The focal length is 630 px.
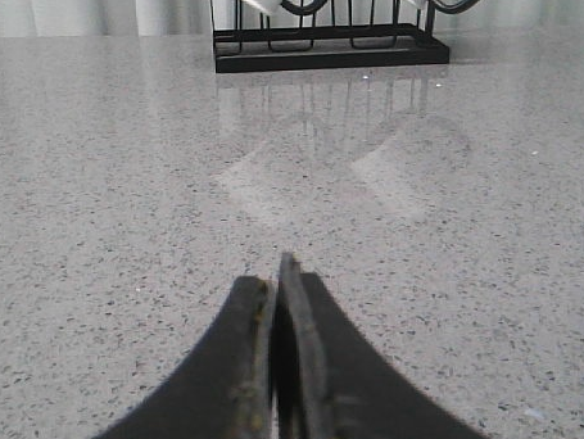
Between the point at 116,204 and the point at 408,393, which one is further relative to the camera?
the point at 116,204

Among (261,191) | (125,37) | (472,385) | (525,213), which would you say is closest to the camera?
(472,385)

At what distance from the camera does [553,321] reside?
0.829 ft

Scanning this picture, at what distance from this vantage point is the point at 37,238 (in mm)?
311

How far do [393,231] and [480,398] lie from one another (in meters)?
0.112

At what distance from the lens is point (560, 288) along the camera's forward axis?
0.273m

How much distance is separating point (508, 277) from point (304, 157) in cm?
16.0

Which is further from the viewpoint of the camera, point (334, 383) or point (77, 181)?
point (77, 181)

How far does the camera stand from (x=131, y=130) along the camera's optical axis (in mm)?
447

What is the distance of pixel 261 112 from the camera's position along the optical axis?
0.477m

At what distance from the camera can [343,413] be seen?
2.83 inches

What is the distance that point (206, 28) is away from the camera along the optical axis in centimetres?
75.5

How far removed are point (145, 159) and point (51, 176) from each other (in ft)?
0.188

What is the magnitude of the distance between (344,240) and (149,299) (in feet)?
0.321

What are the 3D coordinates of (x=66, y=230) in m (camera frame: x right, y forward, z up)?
(-0.114, 0.318, -0.005)

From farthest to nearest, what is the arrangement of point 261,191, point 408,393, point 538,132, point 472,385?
point 538,132
point 261,191
point 472,385
point 408,393

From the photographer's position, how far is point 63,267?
0.944 feet

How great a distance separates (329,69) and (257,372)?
0.524 m

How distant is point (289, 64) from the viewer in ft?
1.904

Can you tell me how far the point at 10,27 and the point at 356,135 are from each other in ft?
1.682

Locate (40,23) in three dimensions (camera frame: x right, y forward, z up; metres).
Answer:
(-0.297, 0.725, 0.231)

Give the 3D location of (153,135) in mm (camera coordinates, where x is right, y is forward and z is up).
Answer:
(-97, 436, 59)

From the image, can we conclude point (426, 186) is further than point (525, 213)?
Yes
